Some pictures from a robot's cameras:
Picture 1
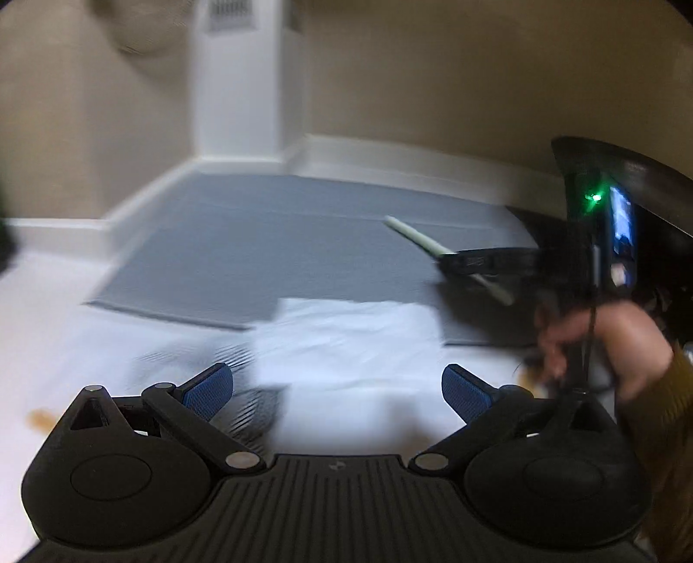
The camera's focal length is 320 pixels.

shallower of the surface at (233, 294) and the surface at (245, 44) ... the surface at (233, 294)
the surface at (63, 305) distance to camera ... 26.9cm
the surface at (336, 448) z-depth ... 17.4cm
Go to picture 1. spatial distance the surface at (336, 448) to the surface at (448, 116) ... 56.7cm
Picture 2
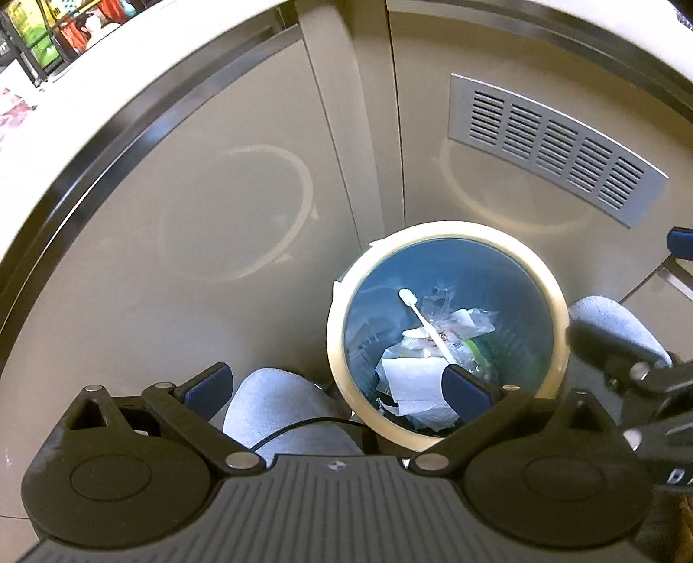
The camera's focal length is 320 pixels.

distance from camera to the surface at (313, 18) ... 19.8cm
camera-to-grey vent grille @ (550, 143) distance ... 24.4cm
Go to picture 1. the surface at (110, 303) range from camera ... 26.0cm
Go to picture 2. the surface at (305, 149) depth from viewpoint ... 28.2cm
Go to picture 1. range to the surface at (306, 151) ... 57.1cm
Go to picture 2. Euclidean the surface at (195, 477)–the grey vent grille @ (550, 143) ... 35.6cm
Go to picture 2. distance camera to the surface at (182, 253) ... 21.8cm
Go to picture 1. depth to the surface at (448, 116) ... 50.7cm
